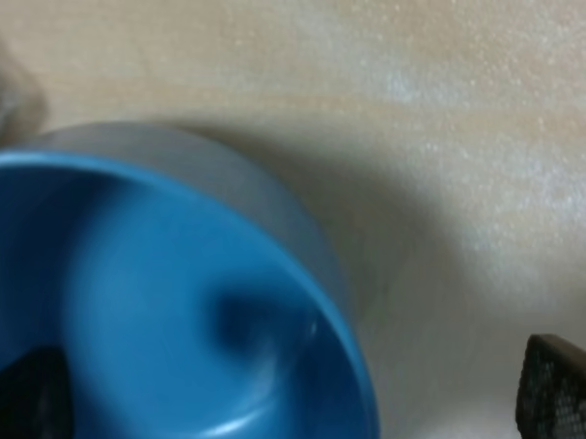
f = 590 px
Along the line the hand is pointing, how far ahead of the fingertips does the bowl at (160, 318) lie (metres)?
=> About 0.048 m.
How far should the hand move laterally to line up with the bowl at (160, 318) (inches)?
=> Left by 1.4 in.
